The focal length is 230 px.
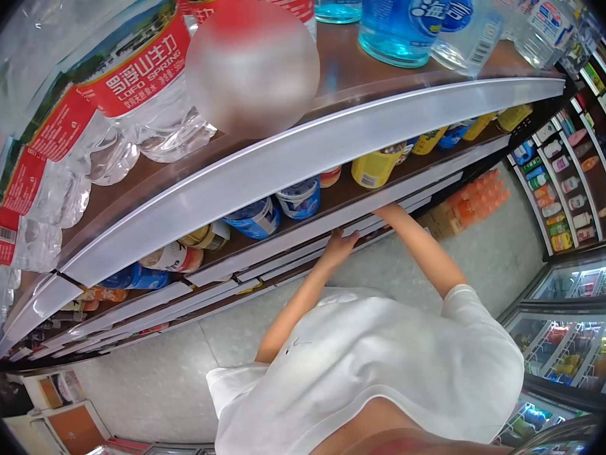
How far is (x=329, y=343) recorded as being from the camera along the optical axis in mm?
282

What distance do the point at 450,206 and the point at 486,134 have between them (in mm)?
601

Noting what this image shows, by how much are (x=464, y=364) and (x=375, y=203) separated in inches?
12.55

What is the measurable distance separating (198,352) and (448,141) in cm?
172.3

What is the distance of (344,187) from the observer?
1.825 ft

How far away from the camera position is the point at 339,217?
0.416 m

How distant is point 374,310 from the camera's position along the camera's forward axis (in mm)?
345

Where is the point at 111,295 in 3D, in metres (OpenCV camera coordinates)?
(-0.387, 0.139, 0.337)

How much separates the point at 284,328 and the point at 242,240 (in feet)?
0.607

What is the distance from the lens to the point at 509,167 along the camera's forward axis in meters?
1.335

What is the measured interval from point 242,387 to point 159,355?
60.82 inches

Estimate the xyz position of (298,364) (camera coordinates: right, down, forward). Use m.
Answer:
(-0.006, 0.173, 0.260)

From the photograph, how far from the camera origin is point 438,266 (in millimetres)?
384

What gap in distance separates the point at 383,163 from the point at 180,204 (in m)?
0.259

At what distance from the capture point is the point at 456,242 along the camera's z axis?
1.334 m

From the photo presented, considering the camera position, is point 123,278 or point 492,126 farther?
point 492,126

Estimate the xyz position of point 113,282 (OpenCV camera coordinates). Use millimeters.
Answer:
(-288, 85, 260)

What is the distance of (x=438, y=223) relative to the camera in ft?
3.518

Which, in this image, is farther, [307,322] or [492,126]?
[492,126]

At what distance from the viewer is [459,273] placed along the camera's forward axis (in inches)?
14.65
